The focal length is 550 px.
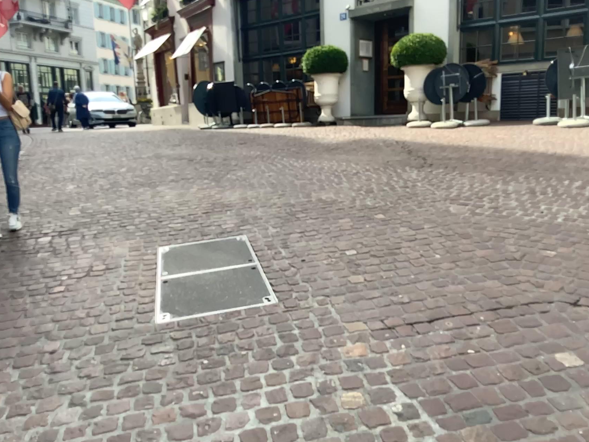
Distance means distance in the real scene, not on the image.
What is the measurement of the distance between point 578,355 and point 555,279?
2.67 feet

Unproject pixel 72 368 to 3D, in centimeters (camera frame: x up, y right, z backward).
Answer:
(-66, -100, -252)

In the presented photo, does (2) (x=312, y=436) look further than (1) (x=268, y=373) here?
No

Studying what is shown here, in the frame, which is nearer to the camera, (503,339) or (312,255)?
(503,339)

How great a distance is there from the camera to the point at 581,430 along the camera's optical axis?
1893mm

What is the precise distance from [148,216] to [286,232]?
54.9 inches

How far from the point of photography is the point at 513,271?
321 cm

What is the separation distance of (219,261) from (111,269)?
0.71 meters

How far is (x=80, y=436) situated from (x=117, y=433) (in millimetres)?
133

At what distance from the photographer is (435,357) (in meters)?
2.39

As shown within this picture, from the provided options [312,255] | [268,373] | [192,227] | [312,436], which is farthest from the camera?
[192,227]

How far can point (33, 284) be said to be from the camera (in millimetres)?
3530

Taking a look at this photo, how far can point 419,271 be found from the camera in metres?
3.32

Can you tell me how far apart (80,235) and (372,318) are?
2774 millimetres

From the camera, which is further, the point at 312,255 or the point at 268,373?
the point at 312,255

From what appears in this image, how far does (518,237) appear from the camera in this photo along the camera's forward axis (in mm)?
3753

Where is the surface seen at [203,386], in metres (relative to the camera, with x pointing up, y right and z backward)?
(-0.69, -0.38, -2.31)

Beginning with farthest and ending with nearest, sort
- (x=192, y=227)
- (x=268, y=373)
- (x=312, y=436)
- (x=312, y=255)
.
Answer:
1. (x=192, y=227)
2. (x=312, y=255)
3. (x=268, y=373)
4. (x=312, y=436)

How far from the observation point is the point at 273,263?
11.9 feet

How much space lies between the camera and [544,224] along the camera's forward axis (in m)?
3.96

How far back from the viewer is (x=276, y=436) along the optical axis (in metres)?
1.98

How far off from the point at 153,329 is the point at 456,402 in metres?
1.53

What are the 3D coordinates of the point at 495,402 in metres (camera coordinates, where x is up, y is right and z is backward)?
(-0.68, 0.75, -2.07)
